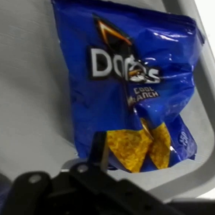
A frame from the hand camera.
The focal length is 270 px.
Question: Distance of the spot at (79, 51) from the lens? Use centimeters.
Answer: Roughly 19.4 centimeters

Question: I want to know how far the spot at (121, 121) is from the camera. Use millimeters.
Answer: Roughly 193 millimeters

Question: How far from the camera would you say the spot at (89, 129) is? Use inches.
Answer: Roughly 8.3 inches

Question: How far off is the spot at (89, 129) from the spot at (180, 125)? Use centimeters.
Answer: Roughly 7.1 centimeters

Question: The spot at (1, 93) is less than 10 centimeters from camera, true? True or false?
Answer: False

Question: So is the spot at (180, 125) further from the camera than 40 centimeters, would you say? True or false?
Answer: False

